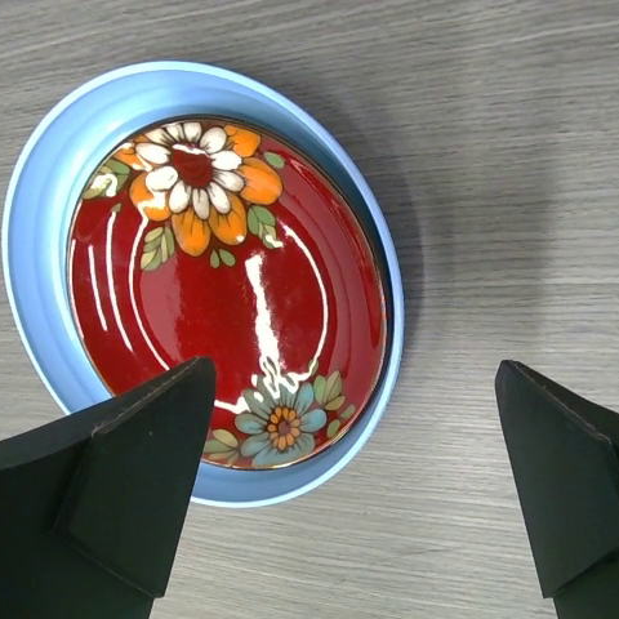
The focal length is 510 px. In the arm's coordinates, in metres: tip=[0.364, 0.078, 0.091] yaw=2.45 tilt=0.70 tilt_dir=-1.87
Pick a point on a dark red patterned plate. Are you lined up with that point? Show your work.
Dark red patterned plate: at (225, 297)
Where the gripper would land if lowered straight down: (392, 327)
Error right in the image ≈ -0.079 m
Error up in the image ≈ 0.003 m
Image right, in the arm's axes = (cos(yaw), sin(yaw)) = (cos(2.45), sin(2.45)) = (-0.770, 0.638)
Image up, in the arm's axes = (-sin(yaw), cos(yaw)) = (-0.638, -0.770)
Move = error right * image right + error up * image up = -0.079 * (-0.770, 0.638) + 0.003 * (-0.638, -0.770) = (0.059, -0.053) m
New position = tip + move = (0.364, 0.078) + (0.059, -0.053) = (0.423, 0.025) m
Length of the move = sqrt(0.059^2 + (-0.053)^2) = 0.079 m
Lined up (within 0.02 m)? 0.079 >= 0.02, so no
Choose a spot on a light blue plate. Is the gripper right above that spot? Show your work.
Light blue plate: at (38, 219)
Where the gripper would land if lowered straight down: (392, 327)
Error right in the image ≈ -0.173 m
Error up in the image ≈ 0.036 m
Image right, in the arm's axes = (cos(yaw), sin(yaw)) = (cos(2.45), sin(2.45)) = (-0.770, 0.638)
Image up, in the arm's axes = (-sin(yaw), cos(yaw)) = (-0.638, -0.770)
Move = error right * image right + error up * image up = -0.173 * (-0.770, 0.638) + 0.036 * (-0.638, -0.770) = (0.110, -0.138) m
New position = tip + move = (0.364, 0.078) + (0.110, -0.138) = (0.474, -0.060) m
Length of the move = sqrt(0.110^2 + (-0.138)^2) = 0.176 m
Lined up (within 0.02 m)? 0.176 >= 0.02, so no
